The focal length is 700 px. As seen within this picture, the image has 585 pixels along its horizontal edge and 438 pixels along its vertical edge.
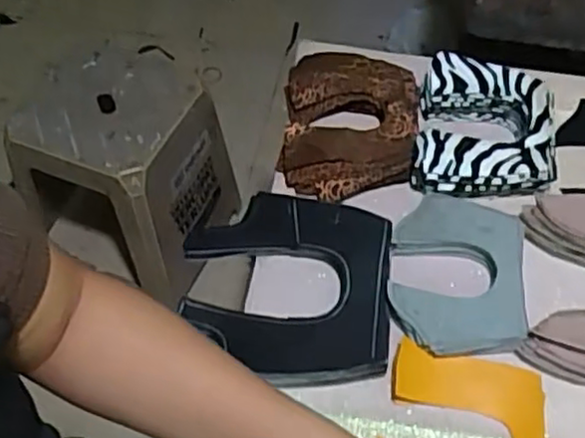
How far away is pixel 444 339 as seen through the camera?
1.889 feet

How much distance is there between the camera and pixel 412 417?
57.0 cm

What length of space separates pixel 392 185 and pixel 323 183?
7.1 centimetres

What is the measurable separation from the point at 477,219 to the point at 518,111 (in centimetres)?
13.9

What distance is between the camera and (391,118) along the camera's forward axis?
71.0 cm

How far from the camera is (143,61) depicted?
127.7 cm

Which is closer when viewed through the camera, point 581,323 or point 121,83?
point 581,323

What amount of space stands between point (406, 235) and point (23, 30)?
154.9 cm

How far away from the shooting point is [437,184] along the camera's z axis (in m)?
0.664

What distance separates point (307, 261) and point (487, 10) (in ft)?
1.420

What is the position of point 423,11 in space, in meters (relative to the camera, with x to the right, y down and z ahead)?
(0.328, -0.521, 1.746)

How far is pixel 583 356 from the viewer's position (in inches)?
22.03

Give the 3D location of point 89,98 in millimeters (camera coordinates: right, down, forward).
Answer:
(-359, -214, 1243)

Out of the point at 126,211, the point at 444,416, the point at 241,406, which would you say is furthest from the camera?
the point at 126,211

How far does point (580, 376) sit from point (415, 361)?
13.4 centimetres

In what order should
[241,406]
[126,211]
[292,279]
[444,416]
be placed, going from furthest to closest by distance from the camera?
[126,211] > [292,279] > [444,416] > [241,406]

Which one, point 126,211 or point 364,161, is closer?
point 364,161

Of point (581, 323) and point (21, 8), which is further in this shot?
point (21, 8)

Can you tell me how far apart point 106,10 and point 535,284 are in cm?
166.1

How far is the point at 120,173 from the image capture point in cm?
113.0

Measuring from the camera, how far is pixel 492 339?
0.573 m

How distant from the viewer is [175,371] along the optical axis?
370mm

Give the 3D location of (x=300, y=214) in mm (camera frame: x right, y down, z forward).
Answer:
(7, -4, 647)
